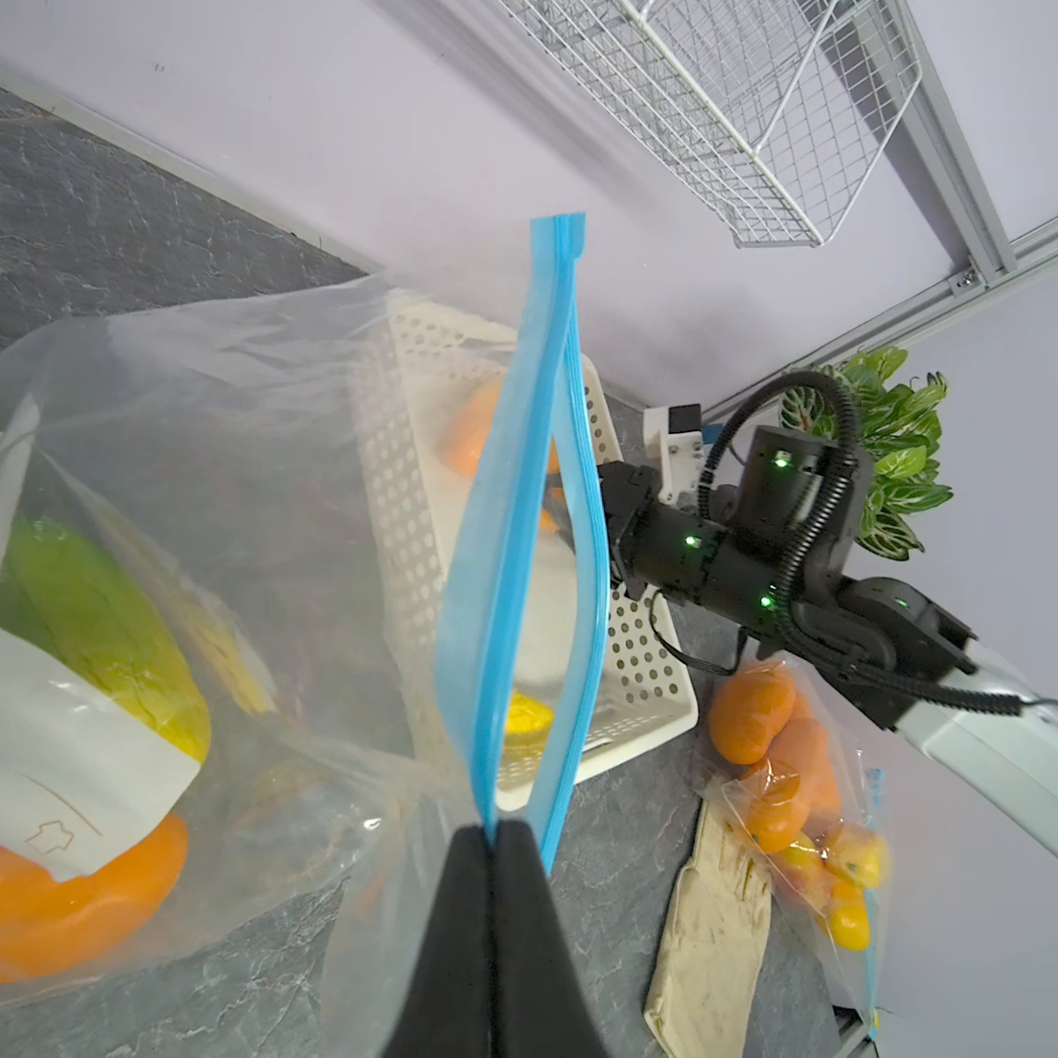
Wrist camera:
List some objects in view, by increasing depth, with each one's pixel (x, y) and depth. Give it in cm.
1. green potted plant: [902, 431], 54.5 cm
2. orange toy vegetable: [773, 810], 57.5 cm
3. orange toy vegetable: [800, 749], 62.5 cm
4. orange toy vegetable: [748, 711], 63.7 cm

